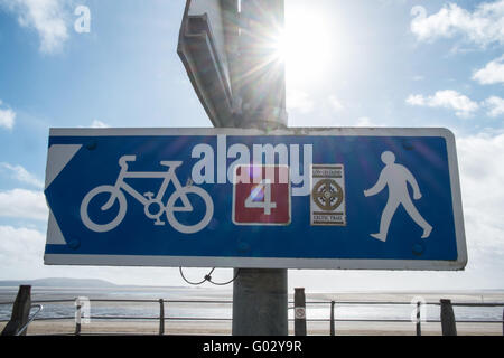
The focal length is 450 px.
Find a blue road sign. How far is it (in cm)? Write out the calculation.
Location: (253, 199)
Edges: (45, 192), (458, 199)
Size in pixels = sqrt((458 - 45)^2 + (199 - 192)^2) = 413 px
Real size: about 69.0 cm
Distance from the camera = focal length * real size / size in pixels = 450 * 69.0 / 413 = 75.2 cm
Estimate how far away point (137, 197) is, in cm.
76.6
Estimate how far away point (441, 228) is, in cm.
73.4
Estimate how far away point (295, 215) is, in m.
0.740
